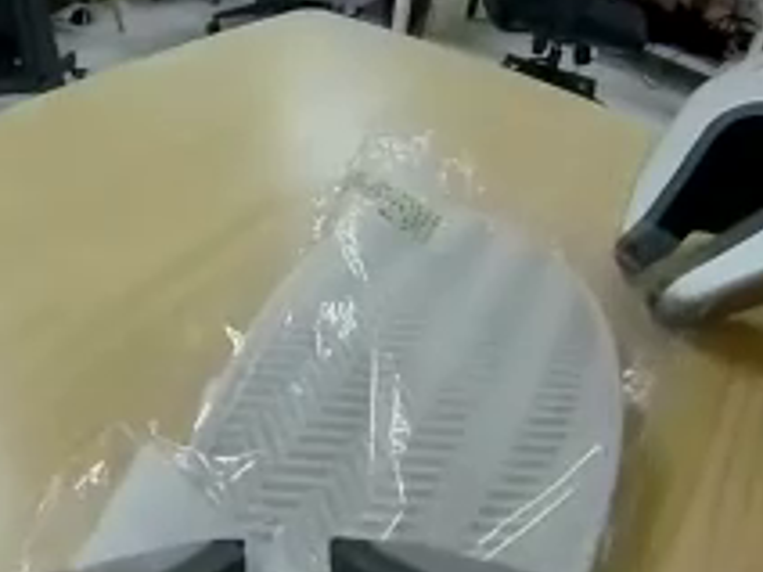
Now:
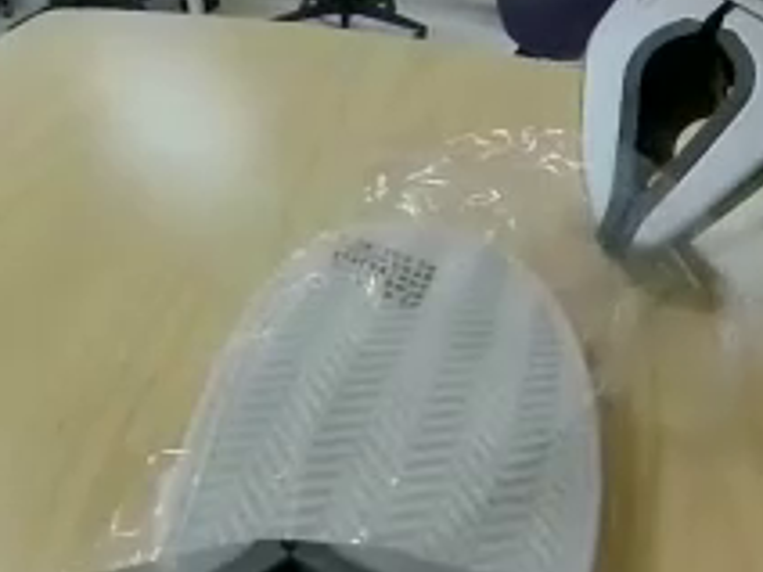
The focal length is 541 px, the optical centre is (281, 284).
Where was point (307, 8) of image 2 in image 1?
[505, 69]
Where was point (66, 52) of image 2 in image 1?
[335, 56]
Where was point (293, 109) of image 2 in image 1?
[582, 189]
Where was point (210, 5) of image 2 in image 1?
[411, 43]
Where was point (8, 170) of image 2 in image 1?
[279, 163]
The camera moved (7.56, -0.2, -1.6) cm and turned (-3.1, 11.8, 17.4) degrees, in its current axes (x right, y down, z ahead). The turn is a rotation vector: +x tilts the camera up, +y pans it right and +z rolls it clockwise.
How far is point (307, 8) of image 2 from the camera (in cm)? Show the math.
Same point in image 1: (505, 69)
Lens distortion: too large to triangulate
Depth by eye ~ 218.4 cm
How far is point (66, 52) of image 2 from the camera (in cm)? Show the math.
Same point in image 1: (335, 56)
Lens distortion: too large to triangulate
Depth by eye ~ 39.7 cm
